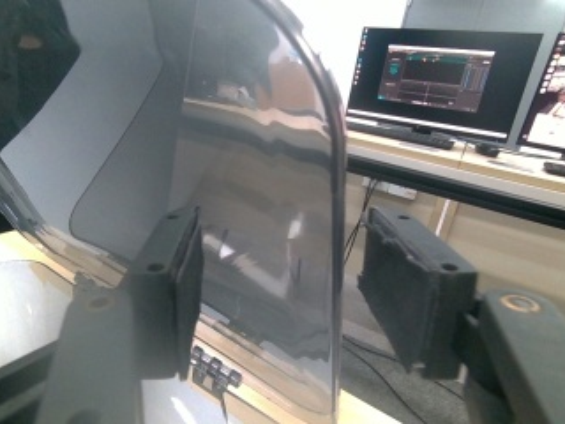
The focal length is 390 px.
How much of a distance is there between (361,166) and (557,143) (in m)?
0.812

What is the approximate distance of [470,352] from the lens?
0.068 meters

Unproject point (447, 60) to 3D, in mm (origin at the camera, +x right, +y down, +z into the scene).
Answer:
(596, -548, 1439)

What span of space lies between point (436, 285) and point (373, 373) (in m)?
1.412

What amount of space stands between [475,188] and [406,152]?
40.2cm

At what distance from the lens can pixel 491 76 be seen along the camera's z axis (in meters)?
1.387

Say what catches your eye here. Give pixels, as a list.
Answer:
- lid (265,177)

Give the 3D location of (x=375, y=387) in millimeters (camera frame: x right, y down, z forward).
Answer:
(301, 575, 1282)

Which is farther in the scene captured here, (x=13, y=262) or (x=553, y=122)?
(x=553, y=122)

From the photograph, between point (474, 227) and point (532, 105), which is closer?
point (474, 227)

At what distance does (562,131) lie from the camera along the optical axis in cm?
131.4

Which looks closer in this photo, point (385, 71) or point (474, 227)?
point (474, 227)

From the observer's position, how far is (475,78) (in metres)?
1.411

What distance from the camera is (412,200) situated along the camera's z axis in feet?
4.155

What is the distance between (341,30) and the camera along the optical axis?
12.860ft

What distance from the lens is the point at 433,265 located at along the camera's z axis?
7.2 centimetres

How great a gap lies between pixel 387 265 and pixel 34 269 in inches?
9.86

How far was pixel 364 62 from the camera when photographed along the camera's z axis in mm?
1576
